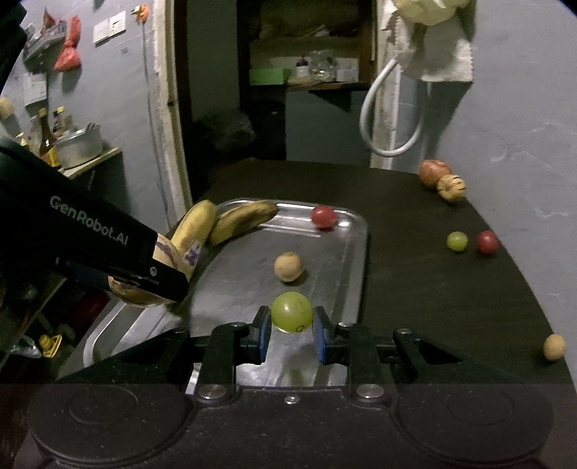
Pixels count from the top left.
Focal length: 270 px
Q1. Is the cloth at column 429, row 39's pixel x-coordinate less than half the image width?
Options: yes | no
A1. no

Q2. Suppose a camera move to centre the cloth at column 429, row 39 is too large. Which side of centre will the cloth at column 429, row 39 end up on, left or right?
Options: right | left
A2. left

